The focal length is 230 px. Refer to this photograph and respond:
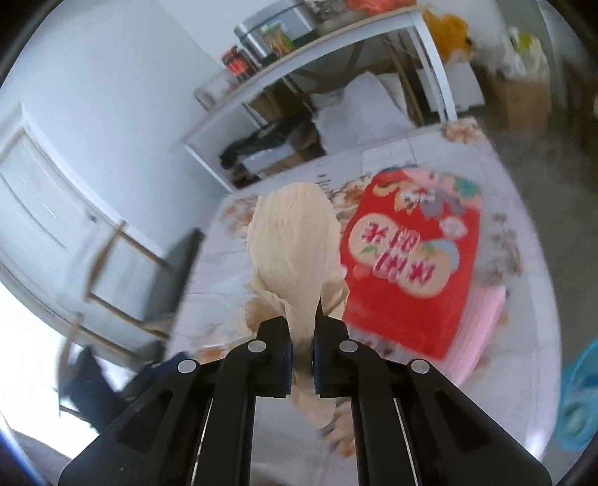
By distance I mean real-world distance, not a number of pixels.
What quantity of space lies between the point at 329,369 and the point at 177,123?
1.685 m

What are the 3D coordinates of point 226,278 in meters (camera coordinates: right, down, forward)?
(-0.142, 0.058, 0.398)

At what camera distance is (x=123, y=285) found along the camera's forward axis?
41.53 inches

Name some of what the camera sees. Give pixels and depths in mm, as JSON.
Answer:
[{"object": "red packet", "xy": [411, 269], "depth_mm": 173}]

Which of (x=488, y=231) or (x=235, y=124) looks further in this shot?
(x=235, y=124)

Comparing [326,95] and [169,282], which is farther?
[326,95]

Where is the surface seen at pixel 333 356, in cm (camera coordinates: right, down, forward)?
(1.0, 3.7, 7.2)

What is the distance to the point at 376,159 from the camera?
36.1cm

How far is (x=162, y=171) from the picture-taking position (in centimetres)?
117.9

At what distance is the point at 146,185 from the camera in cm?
110.0

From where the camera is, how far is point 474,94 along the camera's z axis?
0.812 m

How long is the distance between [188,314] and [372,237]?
377mm

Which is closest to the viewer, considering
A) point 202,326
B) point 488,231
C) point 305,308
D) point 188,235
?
point 305,308

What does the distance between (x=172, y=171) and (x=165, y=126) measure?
0.317 m

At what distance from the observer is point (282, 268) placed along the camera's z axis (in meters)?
0.096

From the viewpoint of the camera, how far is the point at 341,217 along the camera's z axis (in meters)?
0.326

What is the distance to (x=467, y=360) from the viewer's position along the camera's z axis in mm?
134

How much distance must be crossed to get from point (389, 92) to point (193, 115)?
1293mm
